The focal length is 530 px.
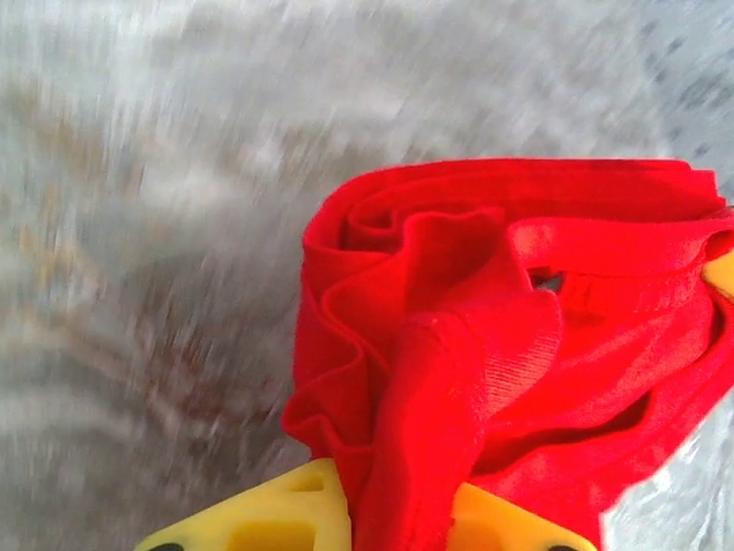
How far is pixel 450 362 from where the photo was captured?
7.7 cm

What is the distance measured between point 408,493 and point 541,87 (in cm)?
35.3

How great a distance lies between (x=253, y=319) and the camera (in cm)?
18.2

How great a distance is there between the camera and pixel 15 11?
0.475 feet

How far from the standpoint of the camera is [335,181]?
0.715 ft

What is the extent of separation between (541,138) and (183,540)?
34.1cm

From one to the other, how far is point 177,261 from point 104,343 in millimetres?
33

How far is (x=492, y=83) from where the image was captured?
318 mm

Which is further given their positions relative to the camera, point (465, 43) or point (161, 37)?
point (465, 43)

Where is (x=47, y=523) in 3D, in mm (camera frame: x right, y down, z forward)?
(-82, 63, 131)

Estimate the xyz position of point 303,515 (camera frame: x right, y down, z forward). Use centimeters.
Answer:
(-0.9, 3.2, 7.0)

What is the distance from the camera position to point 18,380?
0.431ft

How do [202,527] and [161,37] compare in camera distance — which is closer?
[202,527]

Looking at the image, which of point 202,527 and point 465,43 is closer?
point 202,527

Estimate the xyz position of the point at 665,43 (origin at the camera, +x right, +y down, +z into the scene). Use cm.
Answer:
(32.0, -24.8, 57.7)

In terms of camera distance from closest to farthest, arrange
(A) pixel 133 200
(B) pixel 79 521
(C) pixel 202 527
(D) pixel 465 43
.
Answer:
1. (C) pixel 202 527
2. (B) pixel 79 521
3. (A) pixel 133 200
4. (D) pixel 465 43

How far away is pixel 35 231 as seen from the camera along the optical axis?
0.139m

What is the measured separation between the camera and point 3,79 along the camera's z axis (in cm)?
14.0

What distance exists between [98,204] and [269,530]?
11.8 cm

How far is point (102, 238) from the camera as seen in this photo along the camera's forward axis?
0.151 m

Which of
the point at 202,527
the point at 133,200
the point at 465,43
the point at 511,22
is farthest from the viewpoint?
the point at 511,22

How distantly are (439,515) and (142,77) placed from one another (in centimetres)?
15.8

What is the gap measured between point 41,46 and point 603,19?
1.515 feet
